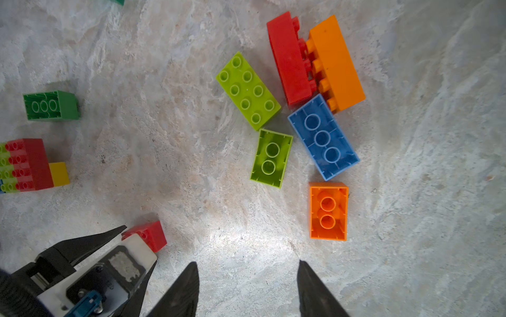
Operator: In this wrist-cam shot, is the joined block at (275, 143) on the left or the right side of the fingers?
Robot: right
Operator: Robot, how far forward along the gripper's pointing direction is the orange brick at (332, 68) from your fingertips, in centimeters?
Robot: 9.4
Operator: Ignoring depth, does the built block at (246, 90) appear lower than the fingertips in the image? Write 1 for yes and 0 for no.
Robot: 0
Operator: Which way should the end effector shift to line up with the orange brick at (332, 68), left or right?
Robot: right
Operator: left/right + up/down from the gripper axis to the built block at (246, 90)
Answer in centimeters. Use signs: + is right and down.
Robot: [-0.1, -7.3]
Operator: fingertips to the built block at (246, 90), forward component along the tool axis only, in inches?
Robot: 4.6
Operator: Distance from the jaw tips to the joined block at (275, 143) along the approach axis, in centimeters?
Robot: 9.5
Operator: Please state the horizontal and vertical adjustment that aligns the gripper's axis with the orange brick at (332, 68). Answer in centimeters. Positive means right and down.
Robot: [6.7, -9.0]
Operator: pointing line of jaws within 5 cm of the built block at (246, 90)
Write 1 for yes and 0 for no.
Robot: 0
